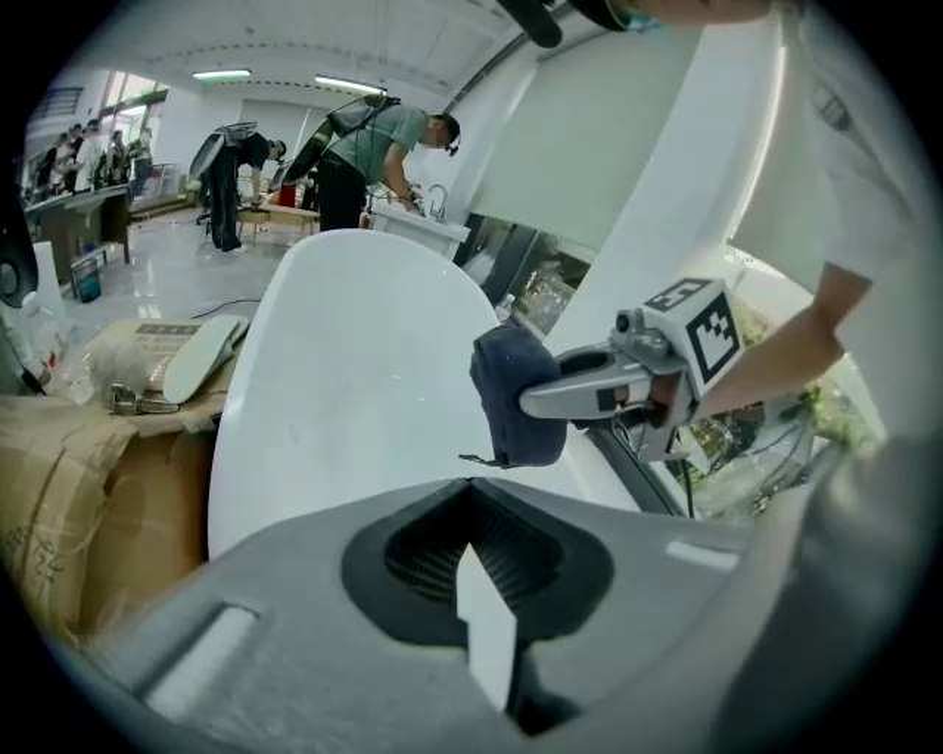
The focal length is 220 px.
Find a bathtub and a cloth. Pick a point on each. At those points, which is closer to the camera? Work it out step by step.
Bathtub: pixel (341, 399), depth ~ 76.2 cm
Cloth: pixel (510, 389), depth ~ 18.0 cm
Depths: 18.0 < 76.2
Closer to the camera: cloth
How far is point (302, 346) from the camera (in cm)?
55.5
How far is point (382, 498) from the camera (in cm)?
7.9
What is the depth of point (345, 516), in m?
0.06
